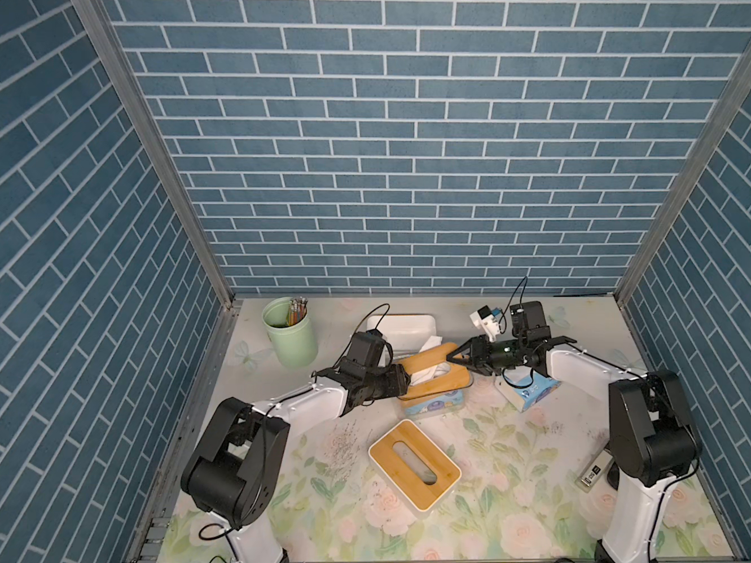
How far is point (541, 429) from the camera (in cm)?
96.5
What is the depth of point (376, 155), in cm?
93.4
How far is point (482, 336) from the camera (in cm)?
85.9
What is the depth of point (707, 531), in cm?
83.0
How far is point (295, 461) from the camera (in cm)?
91.6
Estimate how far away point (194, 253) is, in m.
1.106
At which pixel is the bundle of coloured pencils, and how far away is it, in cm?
(297, 307), 95.8 cm
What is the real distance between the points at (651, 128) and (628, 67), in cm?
15.2
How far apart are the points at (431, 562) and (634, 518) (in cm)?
38.4
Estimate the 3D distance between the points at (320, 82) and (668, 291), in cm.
95.9
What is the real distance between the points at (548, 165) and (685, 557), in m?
0.861
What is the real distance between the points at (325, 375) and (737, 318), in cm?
82.5
